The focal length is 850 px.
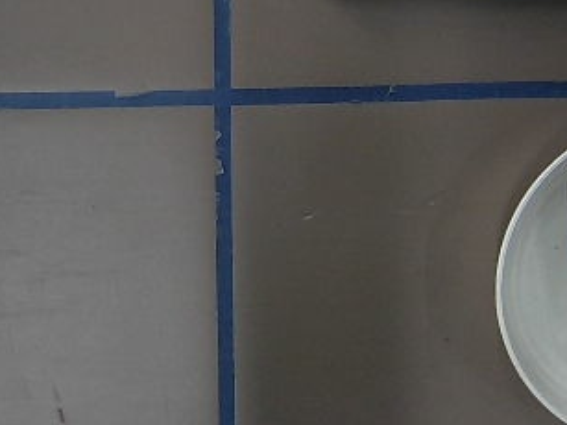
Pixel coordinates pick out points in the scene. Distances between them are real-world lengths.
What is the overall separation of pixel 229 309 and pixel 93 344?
0.087 meters

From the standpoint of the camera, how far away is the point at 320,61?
0.514 meters

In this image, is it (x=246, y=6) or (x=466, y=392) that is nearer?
(x=246, y=6)

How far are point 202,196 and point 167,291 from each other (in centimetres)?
6.2

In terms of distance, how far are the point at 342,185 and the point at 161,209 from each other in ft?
0.365

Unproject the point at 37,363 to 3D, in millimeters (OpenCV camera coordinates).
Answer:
(-152, 93, 519)

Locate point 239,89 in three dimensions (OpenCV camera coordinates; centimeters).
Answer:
(-2.7, -7.4, 51.1)

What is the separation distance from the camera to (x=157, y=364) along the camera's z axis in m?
0.528

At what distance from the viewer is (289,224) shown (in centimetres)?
52.5

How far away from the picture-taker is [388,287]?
536 millimetres

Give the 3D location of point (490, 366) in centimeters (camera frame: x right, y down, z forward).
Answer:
(12.8, 9.6, 55.0)

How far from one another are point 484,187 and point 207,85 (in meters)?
0.180

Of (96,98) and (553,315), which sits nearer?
(96,98)

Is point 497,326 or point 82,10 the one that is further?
point 497,326

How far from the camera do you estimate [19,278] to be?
1.678 feet

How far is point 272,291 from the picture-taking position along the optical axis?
1.735 feet

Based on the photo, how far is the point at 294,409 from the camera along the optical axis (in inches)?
21.26

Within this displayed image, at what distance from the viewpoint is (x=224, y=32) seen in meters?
0.506

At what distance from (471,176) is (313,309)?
0.415ft

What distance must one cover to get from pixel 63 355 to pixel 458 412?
0.818 ft

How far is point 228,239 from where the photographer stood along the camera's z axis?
1.712 ft
